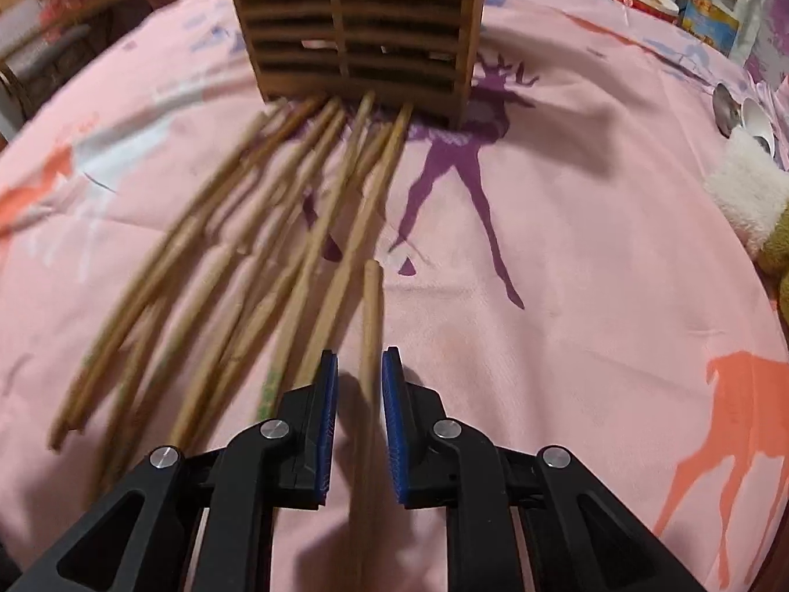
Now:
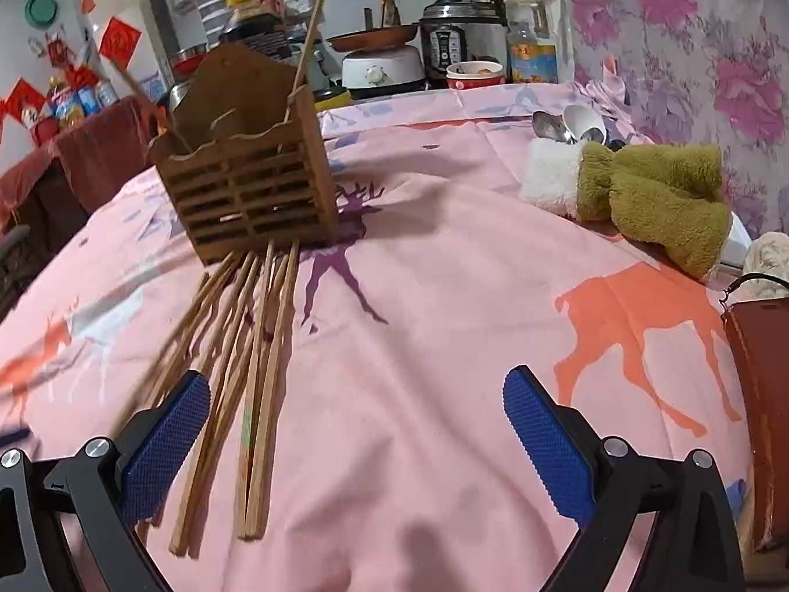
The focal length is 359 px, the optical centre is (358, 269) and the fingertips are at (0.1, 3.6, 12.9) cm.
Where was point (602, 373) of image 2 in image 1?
[708, 487]
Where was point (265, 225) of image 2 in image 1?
[368, 70]
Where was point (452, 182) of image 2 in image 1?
[628, 114]
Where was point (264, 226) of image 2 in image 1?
[366, 70]
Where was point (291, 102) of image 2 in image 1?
out of view
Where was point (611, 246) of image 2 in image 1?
[772, 318]
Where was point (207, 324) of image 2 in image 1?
[244, 195]
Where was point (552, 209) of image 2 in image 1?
[735, 226]
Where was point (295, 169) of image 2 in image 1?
[443, 5]
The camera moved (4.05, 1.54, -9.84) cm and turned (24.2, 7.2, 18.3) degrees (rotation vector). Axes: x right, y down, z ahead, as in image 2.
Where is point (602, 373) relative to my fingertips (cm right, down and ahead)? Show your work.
In image 1: (708, 487)
Lens distortion: too large to triangulate
Depth by eye: about 15.9 cm
Right of the camera: about 13.6 cm
Down from the camera: about 5.7 cm
From the fingertips = (right, down, depth) - fingertips = (13.6, 5.7, 15.9) - (0.1, 3.6, 12.9) = (13.5, 2.1, 3.0) cm
Would closing now pinch that exact spot? no
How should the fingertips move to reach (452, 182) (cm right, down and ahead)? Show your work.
In image 1: (628, 114)
Lens distortion: too large to triangulate
Depth by eye: about 32.9 cm
Right of the camera: about 9.1 cm
Down from the camera: about -8.3 cm
From the fingertips = (right, down, depth) - fingertips = (9.1, -8.3, 32.9) - (0.1, 3.6, 12.9) = (9.0, -11.9, 20.0) cm
Would closing now pinch that exact spot? no
